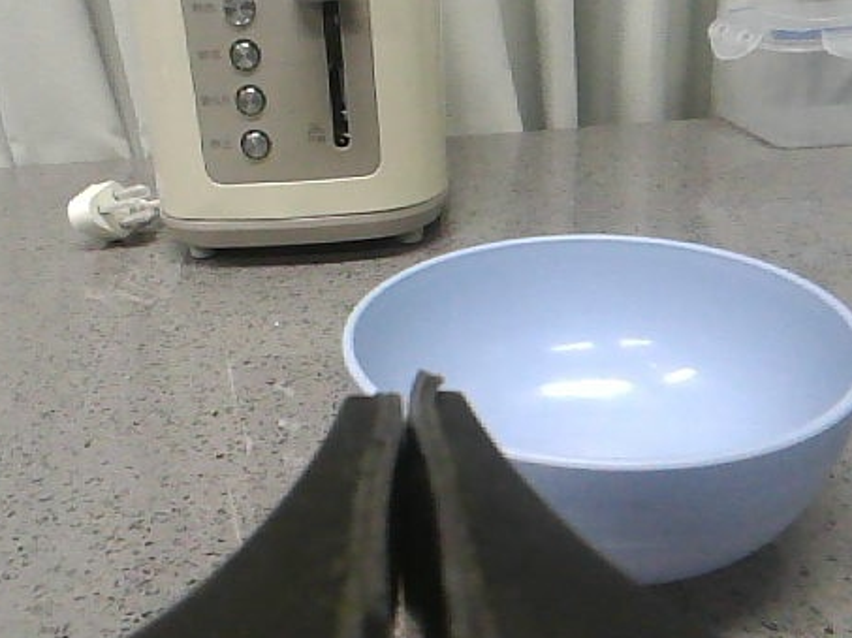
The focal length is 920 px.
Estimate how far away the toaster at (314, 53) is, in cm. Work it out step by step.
True size ≈ 14.1 cm
Endpoints: (138, 64), (439, 46)
Size in pixels = √((439 - 138)² + (64 - 46)²) = 302 px
Depth = focal length × true size / size in pixels = 920 × 14.1 / 302 = 43.0 cm
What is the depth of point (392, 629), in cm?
8.4
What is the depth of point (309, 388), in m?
0.340
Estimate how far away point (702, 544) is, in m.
0.198
